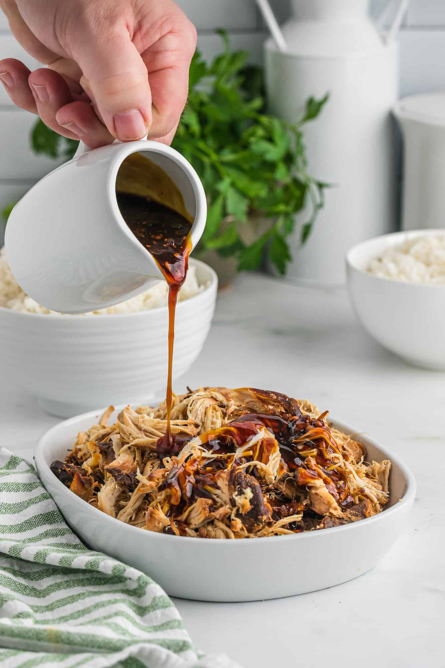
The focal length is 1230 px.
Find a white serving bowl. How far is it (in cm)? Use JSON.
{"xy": [226, 555], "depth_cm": 67.0}
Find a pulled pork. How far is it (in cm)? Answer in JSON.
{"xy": [224, 467], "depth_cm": 71.9}
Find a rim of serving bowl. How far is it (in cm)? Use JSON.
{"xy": [164, 537], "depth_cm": 67.6}
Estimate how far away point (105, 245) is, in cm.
68.9
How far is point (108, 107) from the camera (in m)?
0.708
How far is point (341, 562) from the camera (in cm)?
68.9
